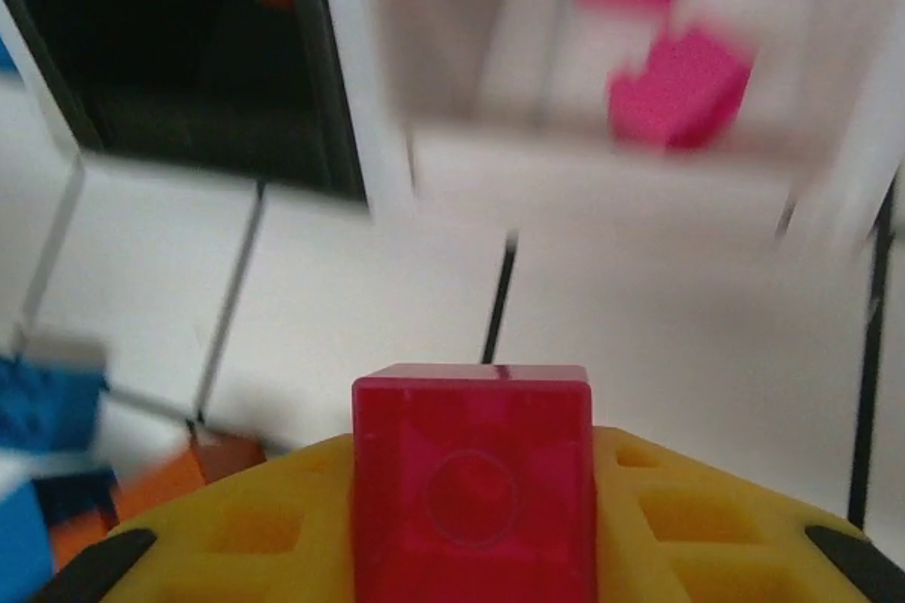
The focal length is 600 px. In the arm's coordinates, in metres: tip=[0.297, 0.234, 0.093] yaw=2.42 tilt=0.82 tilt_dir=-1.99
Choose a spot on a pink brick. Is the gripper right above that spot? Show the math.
Pink brick: pixel (473, 484)
Where the gripper would land: (472, 466)
Offset right in the image ≈ 0.007 m
Offset up in the image ≈ 0.000 m
Image right, in the arm's axes = (cos(yaw), sin(yaw)) = (cos(2.42), sin(2.42)) = (-0.751, 0.661)
Image up, in the arm's axes = (-sin(yaw), cos(yaw)) = (-0.661, -0.751)
Move = offset right · image right + offset up · image up = 0.007 · (-0.751, 0.661) + 0.000 · (-0.661, -0.751) = (-0.005, 0.005) m
New position = tip + move = (0.297, 0.234) + (-0.005, 0.005) = (0.292, 0.239) m
Length of the move = √((-0.005)² + 0.005²) = 0.007 m
Lined up (within 0.02 m)? 0.007 < 0.02, so yes
